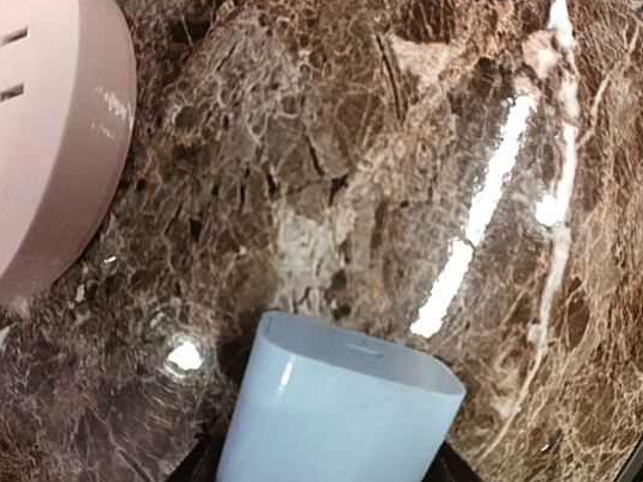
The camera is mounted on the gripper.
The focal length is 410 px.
The z-distance from the camera to the spot at [372, 248] is 0.093 metres.
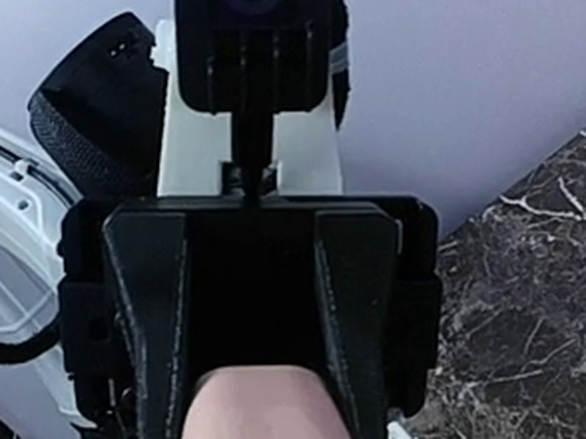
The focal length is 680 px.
The z-distance from the camera to the spot at [30, 252] is 0.329 metres.
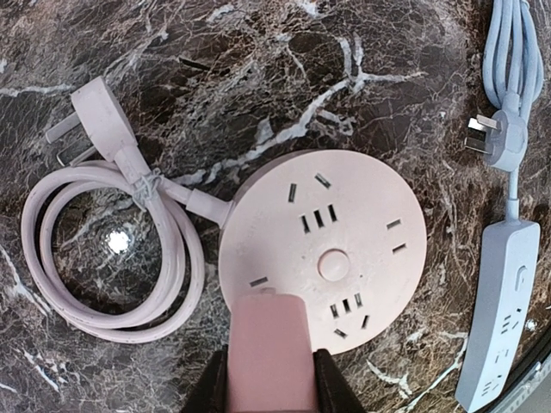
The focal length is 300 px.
The z-distance from the camera to the spot at [152, 327] is 0.149 metres.
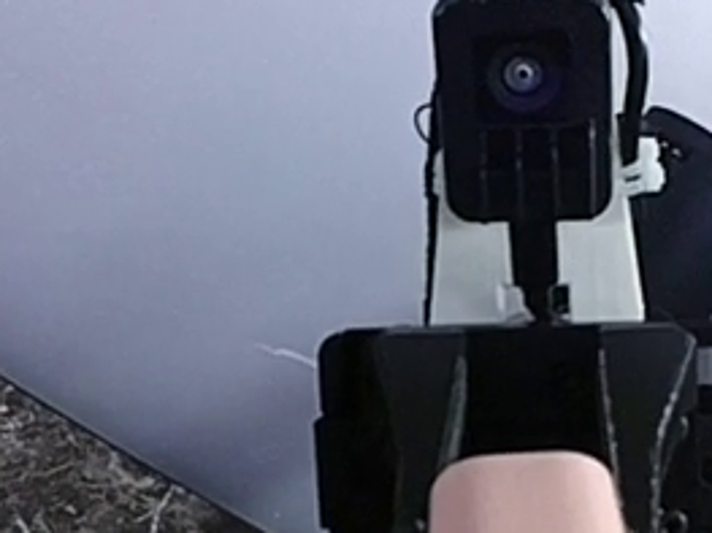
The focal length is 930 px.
The z-distance from the camera to the spot at [185, 77] is 0.694 metres.
